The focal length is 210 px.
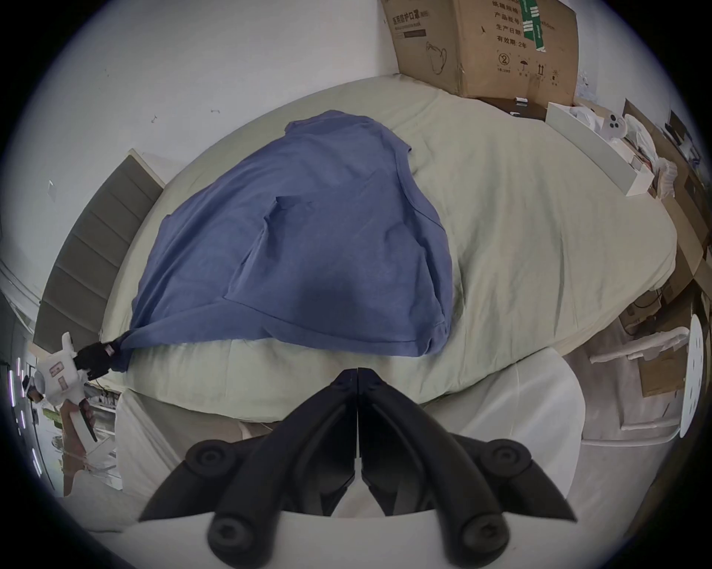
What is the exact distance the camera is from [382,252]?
0.204 m

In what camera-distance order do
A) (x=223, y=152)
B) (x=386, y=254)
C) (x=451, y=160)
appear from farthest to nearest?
(x=223, y=152)
(x=451, y=160)
(x=386, y=254)

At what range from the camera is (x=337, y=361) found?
6.70 inches

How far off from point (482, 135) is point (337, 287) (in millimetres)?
363

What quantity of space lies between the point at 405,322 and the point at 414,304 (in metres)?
0.018

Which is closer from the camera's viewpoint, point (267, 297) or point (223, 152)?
point (267, 297)

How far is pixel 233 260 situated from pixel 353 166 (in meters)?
0.220

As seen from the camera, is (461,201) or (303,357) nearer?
(303,357)

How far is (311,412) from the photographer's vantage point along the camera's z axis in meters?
0.069

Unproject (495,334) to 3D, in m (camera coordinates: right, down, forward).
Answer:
(0.114, 0.041, 0.145)

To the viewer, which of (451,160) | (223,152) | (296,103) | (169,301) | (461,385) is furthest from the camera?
(296,103)

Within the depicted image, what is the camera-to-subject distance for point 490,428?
0.109 metres

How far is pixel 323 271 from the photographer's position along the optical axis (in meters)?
0.210

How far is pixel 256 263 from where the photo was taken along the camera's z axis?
0.762ft

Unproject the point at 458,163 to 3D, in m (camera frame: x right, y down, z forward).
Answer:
(0.143, -0.168, 0.239)

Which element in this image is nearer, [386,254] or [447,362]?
[447,362]

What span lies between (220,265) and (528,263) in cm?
37.7

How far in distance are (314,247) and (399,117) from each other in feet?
1.188

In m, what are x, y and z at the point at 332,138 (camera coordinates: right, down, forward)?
(-0.045, -0.284, 0.344)

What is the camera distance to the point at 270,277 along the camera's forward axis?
22.4 cm

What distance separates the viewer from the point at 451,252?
0.605 feet

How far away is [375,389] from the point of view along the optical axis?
8.2 cm

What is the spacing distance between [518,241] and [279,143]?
53.0 cm
